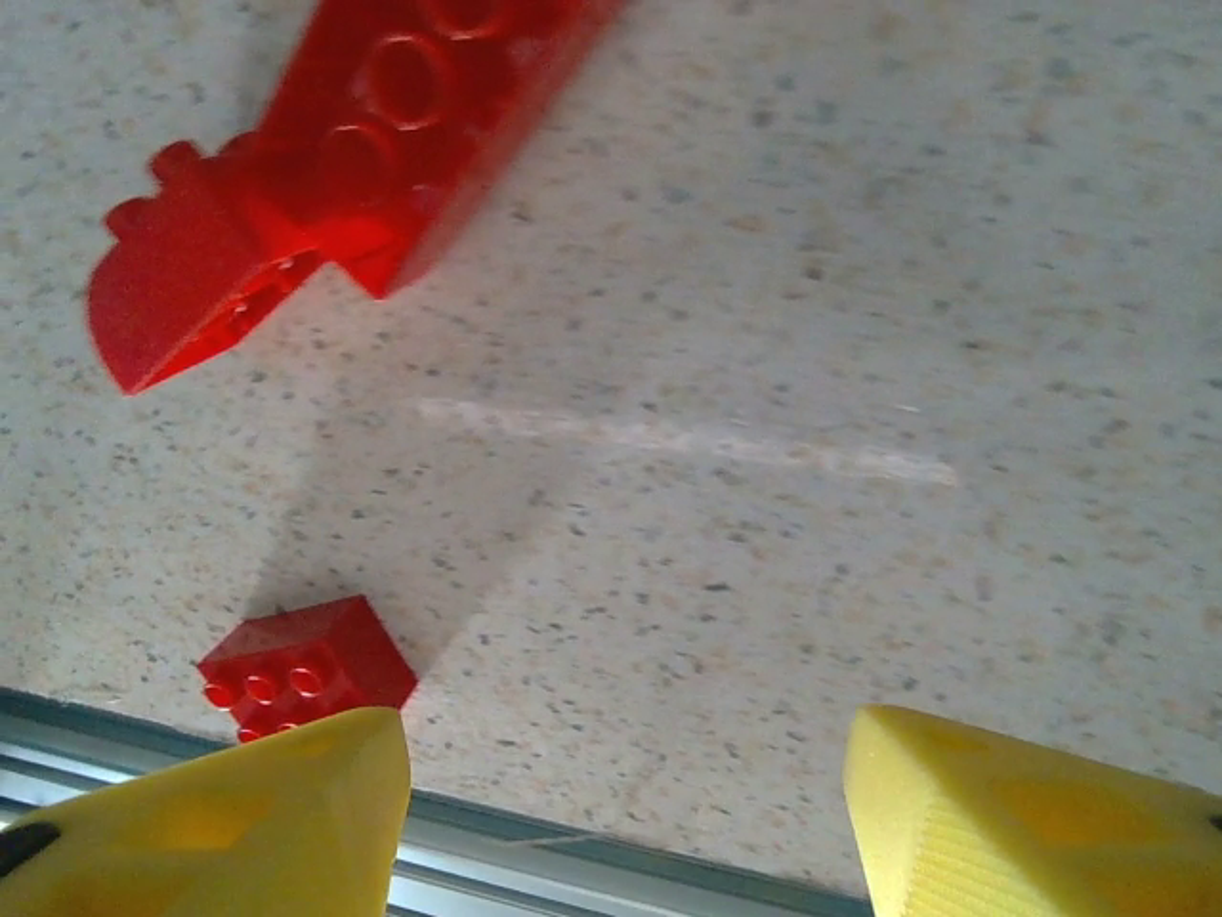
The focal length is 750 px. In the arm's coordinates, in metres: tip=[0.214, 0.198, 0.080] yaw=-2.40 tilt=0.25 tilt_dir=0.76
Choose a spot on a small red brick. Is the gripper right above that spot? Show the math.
Small red brick: pixel (306, 663)
Where the gripper would land: (708, 481)
Gap right in the image: about -0.095 m
Gap up in the image: about -0.054 m
Image right, in the arm's axes = (cos(yaw), sin(yaw)) = (cos(-2.40), sin(-2.40)) = (-0.737, -0.675)
Image up, in the arm's axes = (-sin(yaw), cos(yaw)) = (0.675, -0.737)
Move = gap right * image right + gap up * image up = -0.095 * (-0.737, -0.675) + (-0.054) * (0.675, -0.737) = (0.034, 0.104) m
New position = tip + move = (0.214, 0.198) + (0.034, 0.104) = (0.248, 0.302) m
Length of the move = sqrt(0.034^2 + 0.104^2) = 0.109 m
Lined up (within 0.02 m)? 0.109 >= 0.02, so no
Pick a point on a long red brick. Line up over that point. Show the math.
Long red brick: pixel (335, 163)
Where the gripper would land: (708, 481)
Gap right in the image: about -0.059 m
Gap up in the image: about 0.063 m
Image right, in the arm's axes = (cos(yaw), sin(yaw)) = (cos(-2.40), sin(-2.40)) = (-0.737, -0.675)
Image up, in the arm's axes = (-sin(yaw), cos(yaw)) = (0.675, -0.737)
Move = gap right * image right + gap up * image up = -0.059 * (-0.737, -0.675) + 0.063 * (0.675, -0.737) = (0.086, -0.007) m
New position = tip + move = (0.214, 0.198) + (0.086, -0.007) = (0.300, 0.191) m
Length of the move = sqrt(0.086^2 + (-0.007)^2) = 0.086 m
Lined up to begin with (within 0.02 m)? 0.086 >= 0.02, so no
